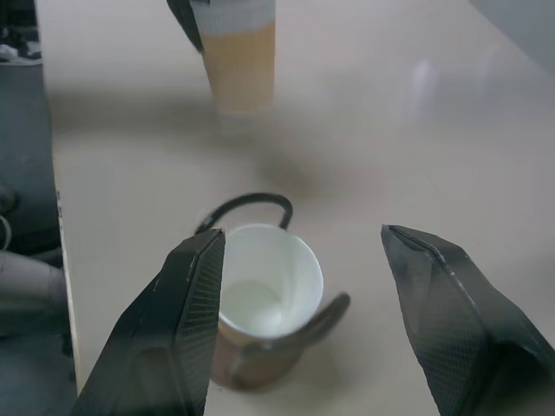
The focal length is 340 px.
nearer the camera, the point at (180, 289) or the point at (267, 157): point at (180, 289)
d(the point at (447, 259), the point at (398, 260)) (cm): 1.9
measured depth of the point at (419, 236) (cm): 8.8
dist the point at (419, 236) to the point at (91, 244) (cm): 28.6
proximity winner the point at (447, 259) vs the point at (91, 244): point at (447, 259)
range the point at (180, 289) to the point at (155, 323) (cm): 0.8
